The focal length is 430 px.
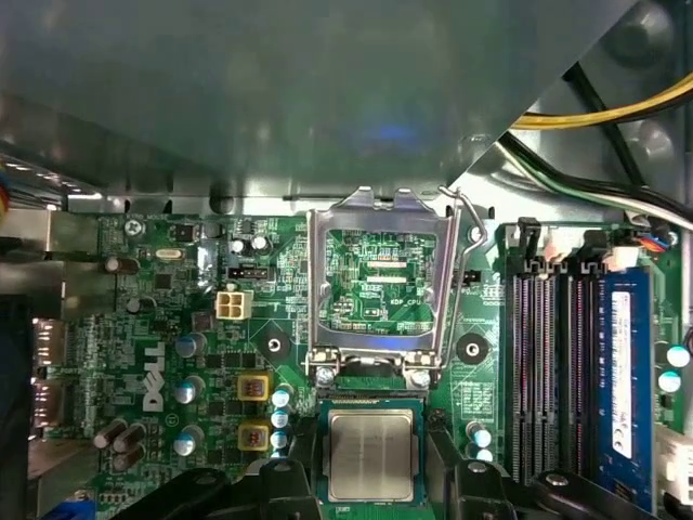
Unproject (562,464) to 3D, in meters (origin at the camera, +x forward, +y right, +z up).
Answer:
(0.156, 0.080, -0.073)

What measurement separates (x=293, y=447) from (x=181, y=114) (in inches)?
3.90

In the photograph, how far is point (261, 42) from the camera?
0.061m

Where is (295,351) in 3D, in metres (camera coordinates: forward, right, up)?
(0.163, -0.019, -0.032)

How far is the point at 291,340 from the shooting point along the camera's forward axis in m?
0.163

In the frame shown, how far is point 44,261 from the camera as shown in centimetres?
13.6

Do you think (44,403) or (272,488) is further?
(44,403)

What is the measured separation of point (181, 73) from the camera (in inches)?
2.76

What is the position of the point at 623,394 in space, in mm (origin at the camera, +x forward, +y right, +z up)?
(140, 92, -42)

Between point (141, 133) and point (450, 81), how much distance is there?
0.237 feet

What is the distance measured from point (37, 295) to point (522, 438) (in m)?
0.173

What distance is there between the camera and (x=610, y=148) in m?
0.174

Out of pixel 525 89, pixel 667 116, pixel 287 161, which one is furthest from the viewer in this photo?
pixel 667 116

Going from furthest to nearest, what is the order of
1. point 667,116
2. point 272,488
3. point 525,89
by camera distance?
point 667,116 → point 272,488 → point 525,89

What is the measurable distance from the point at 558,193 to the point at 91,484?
0.209 metres

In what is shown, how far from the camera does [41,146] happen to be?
0.112m

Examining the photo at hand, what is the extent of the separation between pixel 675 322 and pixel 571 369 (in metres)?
0.047

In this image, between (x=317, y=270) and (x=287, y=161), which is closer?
(x=287, y=161)

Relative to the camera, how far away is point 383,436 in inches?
5.95

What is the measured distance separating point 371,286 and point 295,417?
5.7cm

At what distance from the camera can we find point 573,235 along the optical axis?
14.7 cm

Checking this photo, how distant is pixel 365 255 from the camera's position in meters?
0.164

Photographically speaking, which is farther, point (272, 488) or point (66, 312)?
point (66, 312)
